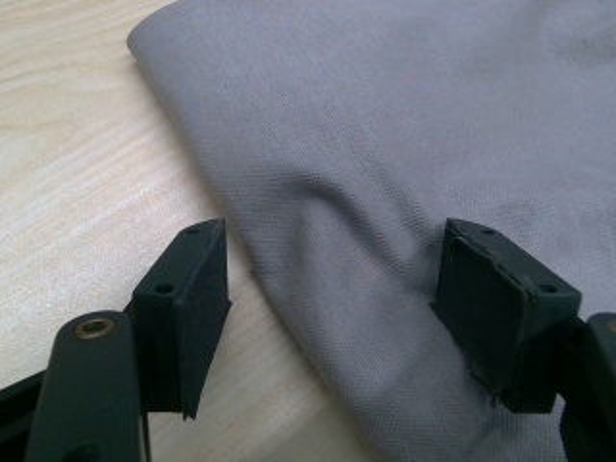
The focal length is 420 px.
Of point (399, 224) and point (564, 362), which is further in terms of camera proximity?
point (399, 224)

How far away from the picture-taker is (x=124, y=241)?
4.46 inches

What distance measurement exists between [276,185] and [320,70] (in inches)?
1.87

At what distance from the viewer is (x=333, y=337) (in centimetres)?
9.0

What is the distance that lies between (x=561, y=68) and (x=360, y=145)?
0.364ft

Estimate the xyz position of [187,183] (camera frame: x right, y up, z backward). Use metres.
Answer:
(-0.035, 0.014, -0.121)

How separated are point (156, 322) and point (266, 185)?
0.142ft

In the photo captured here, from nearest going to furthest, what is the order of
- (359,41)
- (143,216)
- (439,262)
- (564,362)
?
(564,362)
(439,262)
(143,216)
(359,41)

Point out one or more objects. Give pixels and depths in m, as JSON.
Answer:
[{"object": "cloth", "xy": [470, 145], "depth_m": 0.129}]

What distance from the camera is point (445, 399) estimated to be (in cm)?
8.7

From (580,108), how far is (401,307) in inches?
4.72

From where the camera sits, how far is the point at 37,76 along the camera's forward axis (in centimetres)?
13.3

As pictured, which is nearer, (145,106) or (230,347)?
(230,347)

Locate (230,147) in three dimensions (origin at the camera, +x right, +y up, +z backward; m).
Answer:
(-0.019, 0.021, -0.103)

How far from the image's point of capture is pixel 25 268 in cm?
10.6

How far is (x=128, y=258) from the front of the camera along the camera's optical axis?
0.366 ft

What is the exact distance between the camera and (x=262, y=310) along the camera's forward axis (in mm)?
96

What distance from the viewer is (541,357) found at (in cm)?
7.2
